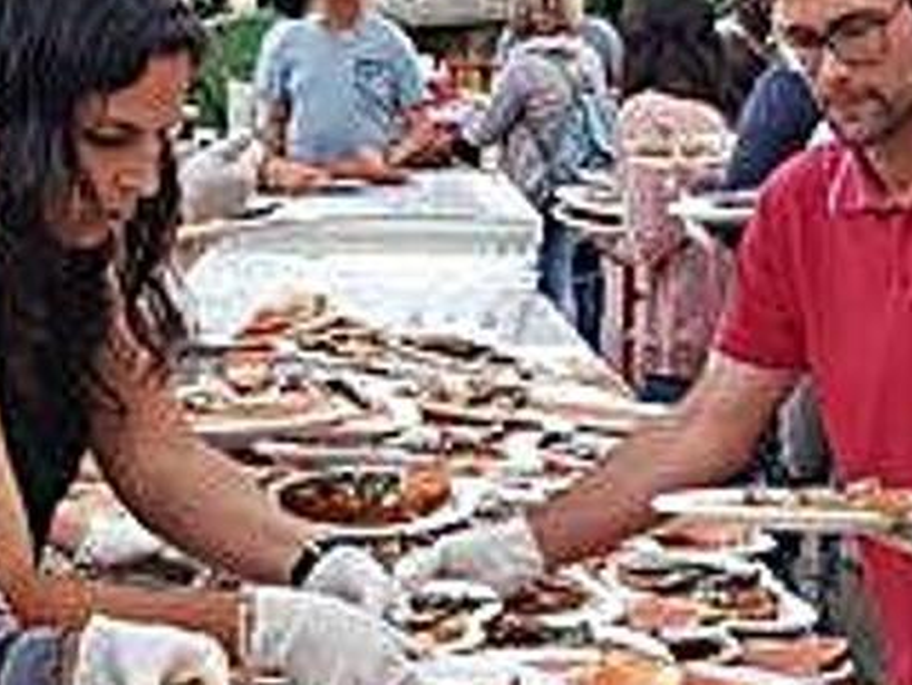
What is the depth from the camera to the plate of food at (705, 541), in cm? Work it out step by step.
Opposite edges: (636, 536), (773, 548)
Actual size parallel to the image plane ≈ 15.0 cm
Apparent size = √((773 - 636)² + (548 - 536)²) = 138 px
Focal length ≈ 3370 px
Distance from the camera = focal length × actual size / apparent size = 3370 × 15.0 / 138 = 366.3 cm
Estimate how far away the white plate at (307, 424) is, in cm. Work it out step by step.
Opposite edges: (196, 431), (421, 415)
Actual size parallel to the image plane ≈ 27.3 cm
Apparent size = √((421 - 196)² + (431 - 415)²) = 226 px
Distance from the camera = focal length × actual size / apparent size = 3370 × 27.3 / 226 = 407.1 cm
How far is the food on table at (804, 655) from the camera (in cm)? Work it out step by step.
Opposite edges: (741, 655), (849, 655)
Actual size parallel to the image plane ≈ 10.2 cm
Apparent size = 849 - 741 = 108 px
Distance from the camera = focal length × actual size / apparent size = 3370 × 10.2 / 108 = 318.3 cm
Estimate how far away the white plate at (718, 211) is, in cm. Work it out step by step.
Opposite edges: (668, 208), (755, 208)
Actual size parallel to the image plane ≈ 14.2 cm
Apparent size = 755 - 668 = 87 px
Distance from the camera = focal length × actual size / apparent size = 3370 × 14.2 / 87 = 550.0 cm
